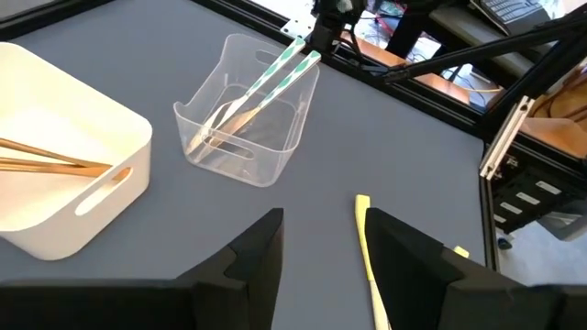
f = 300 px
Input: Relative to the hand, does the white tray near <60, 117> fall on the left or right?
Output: Left.
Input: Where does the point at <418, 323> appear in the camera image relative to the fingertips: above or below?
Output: Below.
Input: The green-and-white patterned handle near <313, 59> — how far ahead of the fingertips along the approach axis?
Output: 348 millimeters.
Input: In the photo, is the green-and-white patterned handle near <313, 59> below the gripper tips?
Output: No.
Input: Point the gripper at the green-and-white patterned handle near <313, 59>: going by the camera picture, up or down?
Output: Up.
